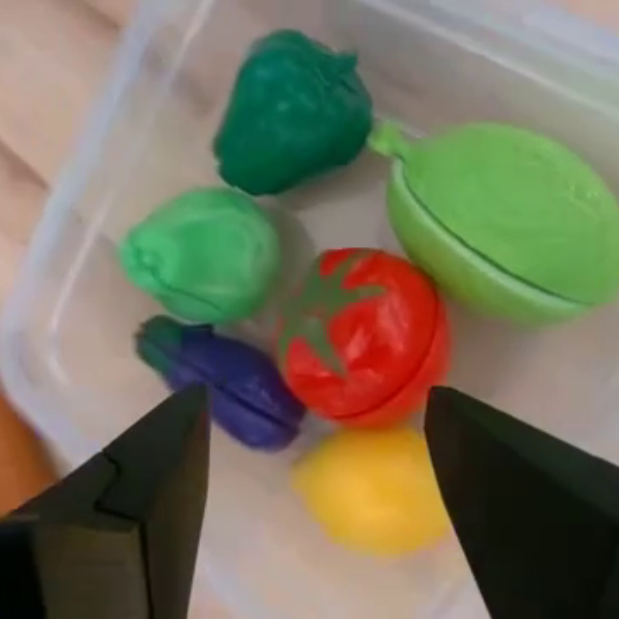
Operator: In 'from the camera, the purple toy eggplant at (193, 355) is on the ___ of the red tomato at (361, 346)', which option is correct, left or right?
Robot: left
Operator: If the arm was aimed at the purple toy eggplant at (193, 355) but stopped at the dark green pepper at (296, 119), on which side of its target did it miss, right or left?
Robot: right
